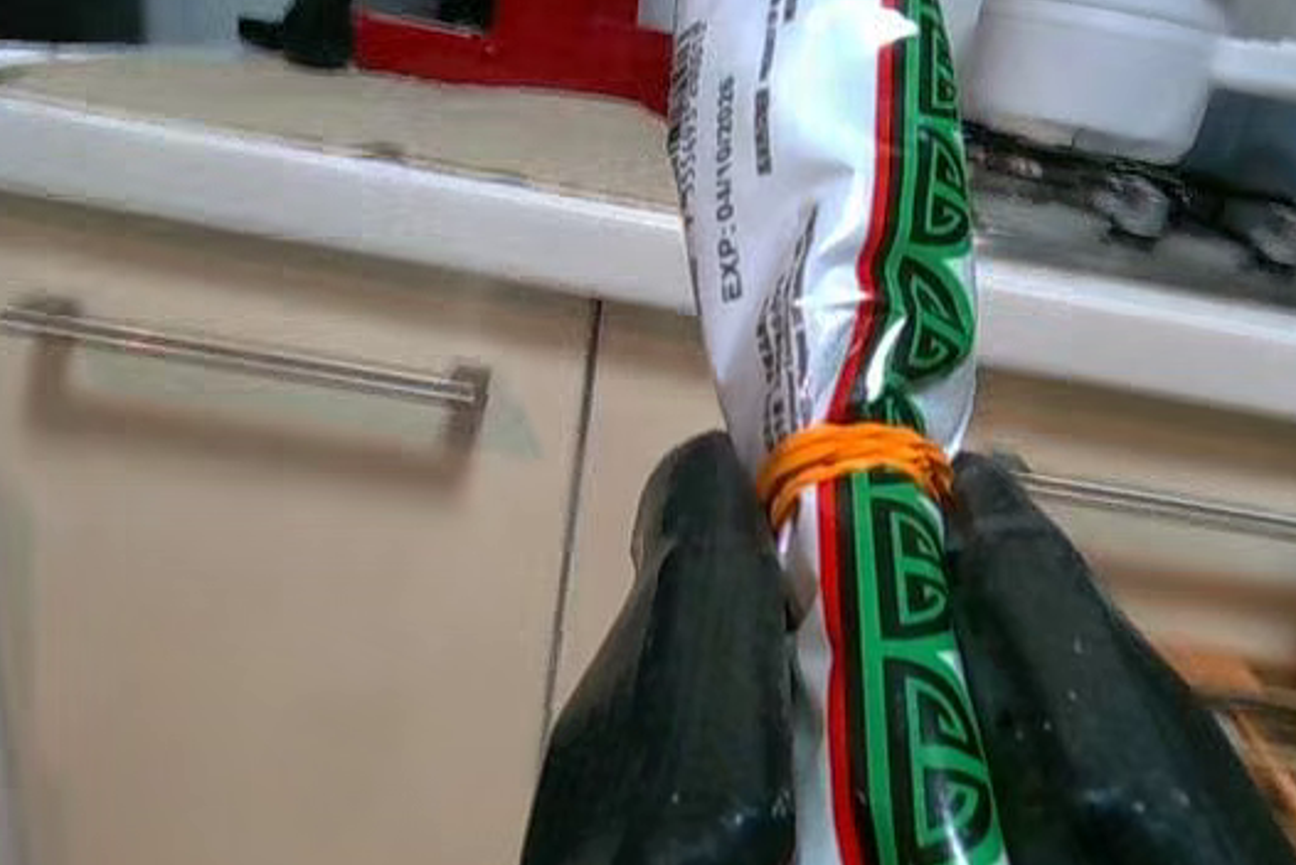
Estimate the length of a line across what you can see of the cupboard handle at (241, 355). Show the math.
True size ≈ 20.4 cm
Edges: (1, 315), (487, 396)
Apparent size = √((487 − 1)² + (396 − 315)²) = 493 px
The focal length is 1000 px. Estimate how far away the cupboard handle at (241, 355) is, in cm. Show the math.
Depth = focal length × true size / apparent size = 1000 × 20.4 / 493 = 41.4 cm
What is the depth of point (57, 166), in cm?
39.0
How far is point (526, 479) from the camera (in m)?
0.46
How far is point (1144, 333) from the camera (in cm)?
42.5
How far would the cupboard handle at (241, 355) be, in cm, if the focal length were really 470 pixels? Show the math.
Depth = focal length × true size / apparent size = 470 × 20.4 / 493 = 19.4 cm
